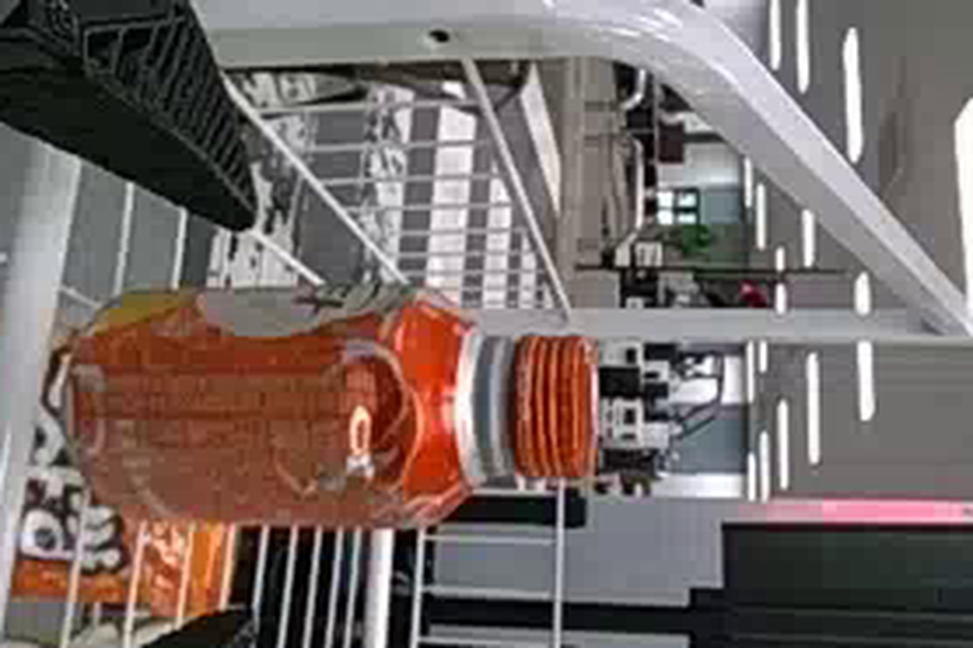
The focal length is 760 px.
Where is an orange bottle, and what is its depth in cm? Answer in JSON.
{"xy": [274, 408], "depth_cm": 17.6}
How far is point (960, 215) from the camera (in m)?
4.106
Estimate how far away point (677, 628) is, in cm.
125.7
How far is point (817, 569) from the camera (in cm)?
130.4
